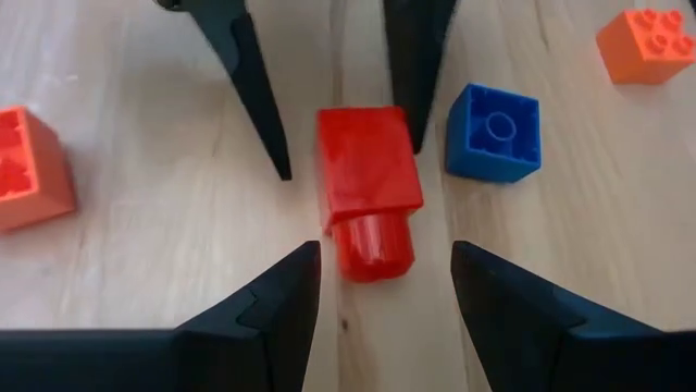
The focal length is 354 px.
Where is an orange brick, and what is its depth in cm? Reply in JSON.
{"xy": [31, 165], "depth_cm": 10.7}
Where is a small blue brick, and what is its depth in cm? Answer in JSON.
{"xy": [493, 130], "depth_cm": 14.7}
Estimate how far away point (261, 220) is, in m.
0.135
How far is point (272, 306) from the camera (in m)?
0.066
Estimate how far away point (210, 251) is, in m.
0.128
